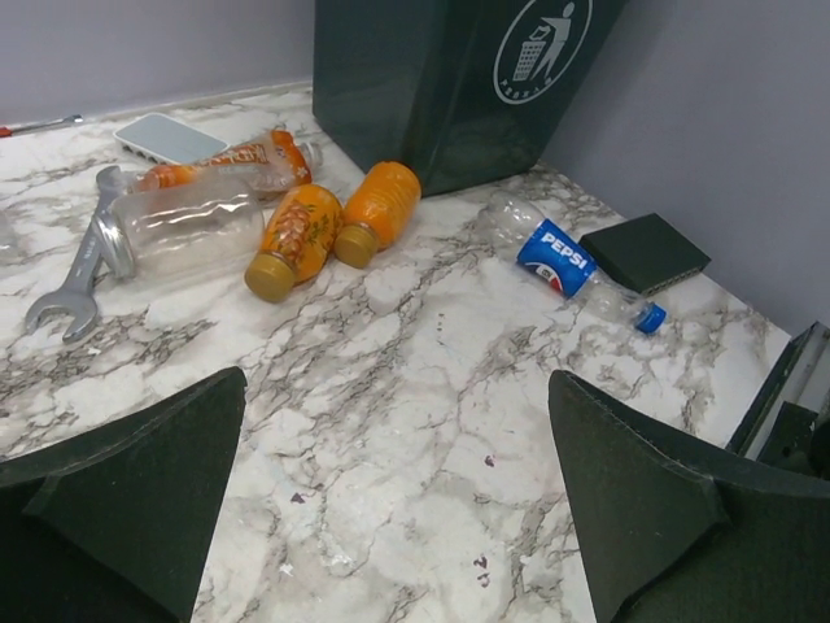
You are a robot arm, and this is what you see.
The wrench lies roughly 375 millimetres from the fingertips.
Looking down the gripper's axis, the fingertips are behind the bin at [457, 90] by 418 millimetres.
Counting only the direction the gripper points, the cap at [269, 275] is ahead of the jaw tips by 226 millimetres.
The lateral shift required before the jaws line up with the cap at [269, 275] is 122 millimetres left.
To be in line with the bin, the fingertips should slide 45 millimetres right.
